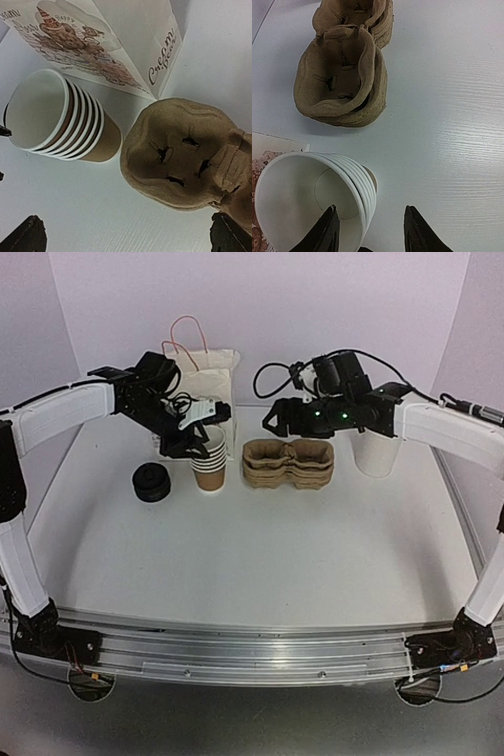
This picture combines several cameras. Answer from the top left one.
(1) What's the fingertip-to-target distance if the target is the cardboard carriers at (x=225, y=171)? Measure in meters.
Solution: 0.125 meters
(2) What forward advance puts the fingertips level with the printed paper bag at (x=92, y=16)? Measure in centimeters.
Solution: 16.6 centimeters
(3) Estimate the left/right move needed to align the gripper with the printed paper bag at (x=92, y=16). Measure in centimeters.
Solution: Left: 3.1 centimeters
